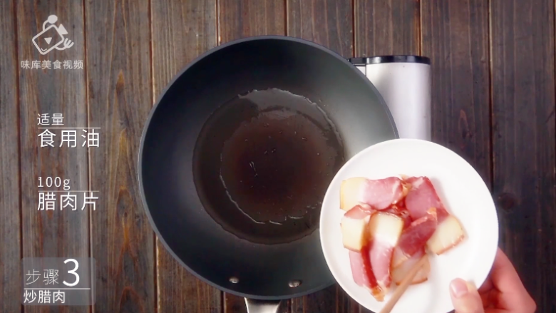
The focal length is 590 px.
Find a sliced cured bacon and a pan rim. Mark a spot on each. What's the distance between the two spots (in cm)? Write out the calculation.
Sliced cured bacon: pixel (394, 229), depth: about 59.5 cm
Pan rim: pixel (162, 97), depth: about 66.7 cm
Gap in the image plane: about 28.3 cm
Depth gap = 66.7 - 59.5 = 7.2 cm
Total distance = sqrt(gap in the image plane^2 + depth gap^2) = sqrt(28.3^2 + 7.2^2) = 29.2 cm
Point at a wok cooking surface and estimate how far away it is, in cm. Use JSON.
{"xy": [231, 165], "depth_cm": 74.6}
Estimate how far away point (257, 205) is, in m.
0.74
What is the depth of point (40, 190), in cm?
79.0
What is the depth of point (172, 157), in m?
0.73
